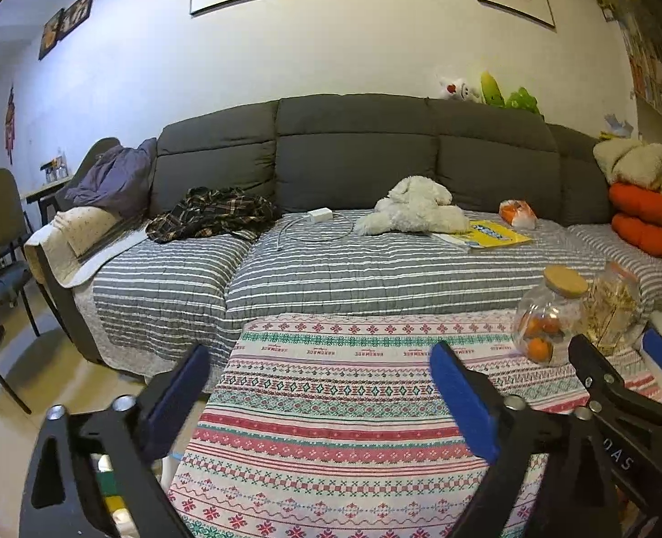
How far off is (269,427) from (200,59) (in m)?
1.459

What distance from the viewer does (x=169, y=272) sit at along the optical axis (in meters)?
0.542

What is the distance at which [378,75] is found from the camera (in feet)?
3.117

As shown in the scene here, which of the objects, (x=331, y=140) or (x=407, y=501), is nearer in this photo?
(x=407, y=501)

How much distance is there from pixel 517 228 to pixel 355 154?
58.5 centimetres

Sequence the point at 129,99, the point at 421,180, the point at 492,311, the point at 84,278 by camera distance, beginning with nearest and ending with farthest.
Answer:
the point at 492,311
the point at 84,278
the point at 421,180
the point at 129,99

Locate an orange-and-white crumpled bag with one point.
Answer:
(517,212)

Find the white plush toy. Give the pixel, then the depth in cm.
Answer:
(412, 204), 64.5 cm

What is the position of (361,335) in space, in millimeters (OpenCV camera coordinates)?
(48, 103, 426)

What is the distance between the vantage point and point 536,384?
295 mm

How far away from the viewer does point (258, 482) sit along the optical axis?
0.219 meters

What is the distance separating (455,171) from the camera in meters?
0.880

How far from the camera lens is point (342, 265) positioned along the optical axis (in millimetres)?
533

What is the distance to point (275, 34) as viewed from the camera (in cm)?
89.5

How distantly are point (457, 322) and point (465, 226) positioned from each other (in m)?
0.317

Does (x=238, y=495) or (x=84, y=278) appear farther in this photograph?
(x=84, y=278)

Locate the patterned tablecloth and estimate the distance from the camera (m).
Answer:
(321, 426), 0.289 m

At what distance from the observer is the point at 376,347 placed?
404 mm

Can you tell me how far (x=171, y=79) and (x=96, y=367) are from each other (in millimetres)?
1335

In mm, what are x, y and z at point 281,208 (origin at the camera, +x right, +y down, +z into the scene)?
(-172, -211, 944)
